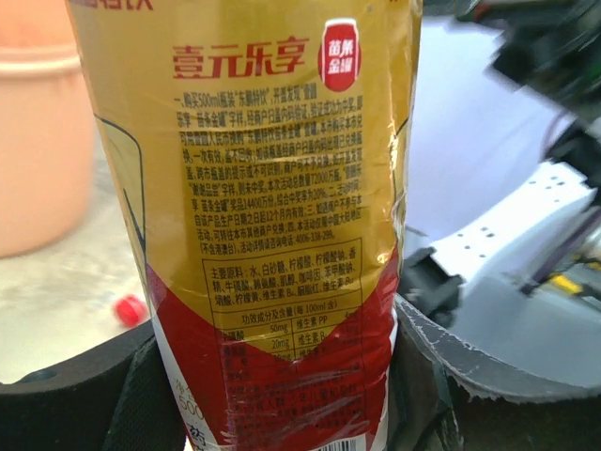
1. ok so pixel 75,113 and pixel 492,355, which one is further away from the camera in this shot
Pixel 492,355
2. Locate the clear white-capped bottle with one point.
Not found
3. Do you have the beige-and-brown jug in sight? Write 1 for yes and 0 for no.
0
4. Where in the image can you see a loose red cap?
130,309
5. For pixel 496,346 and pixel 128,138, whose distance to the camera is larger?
Pixel 496,346
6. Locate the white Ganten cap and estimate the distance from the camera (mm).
Not visible
